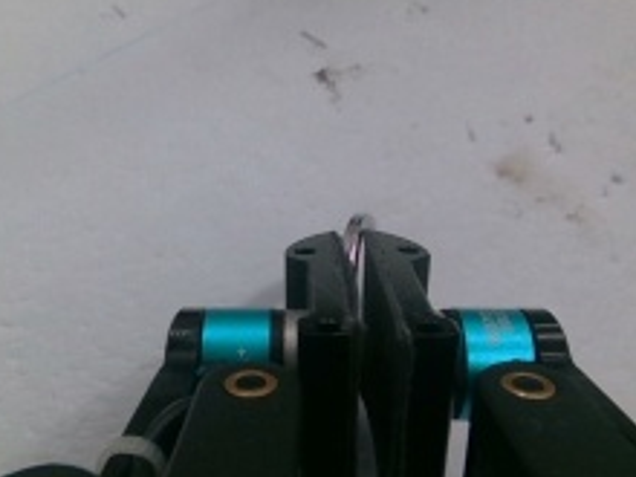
Prompt: Say whether the surface at [452, 238] is located less than 300 mm from the camera that shot this.
Response: Yes

Prompt: Say whether the surface at [397, 145] is located less than 60 mm from the camera that shot this.
Response: No

Prompt: Say whether the surface at [611, 169] is located less than 70 mm from the camera that shot this.
Response: No

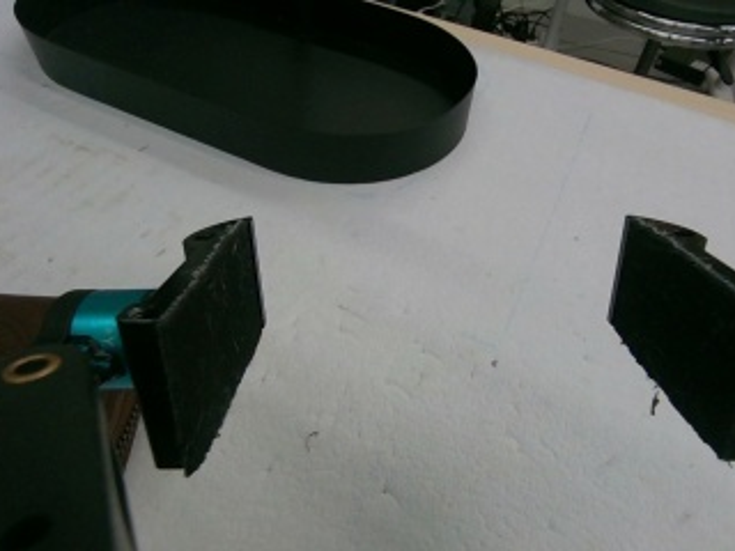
Prompt: Say whether the surface at [226, 467] is located less than 300 mm from the camera that shot this.
Response: Yes

Prompt: Say whether the surface at [540, 182] is located less than 430 mm from the camera that shot this.
Response: Yes

Prompt: Say whether the surface at [722, 313] is located less than 200 mm from the camera that shot this.
Response: Yes

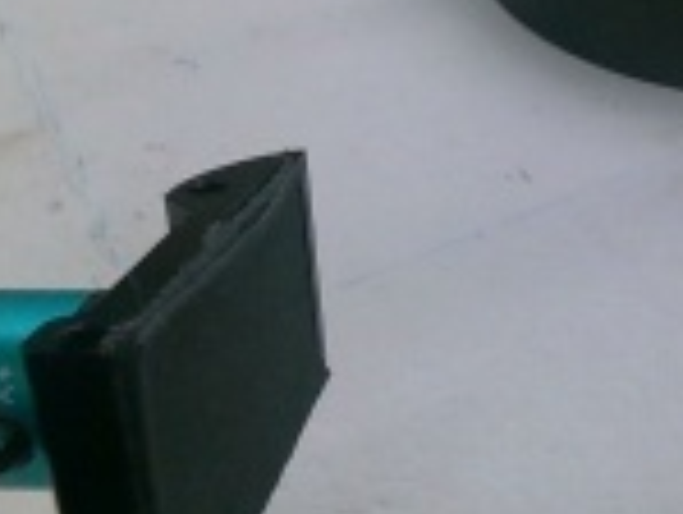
Prompt: Say whether the surface at [382, 6] is located less than 100 mm from the camera that shot this.
Response: No

Prompt: Say whether the surface at [483, 94] is located less than 400 mm from the camera that shot this.
Response: Yes

Prompt: Say whether the surface at [442, 474] is located less than 100 mm from the camera that shot this.
Response: No

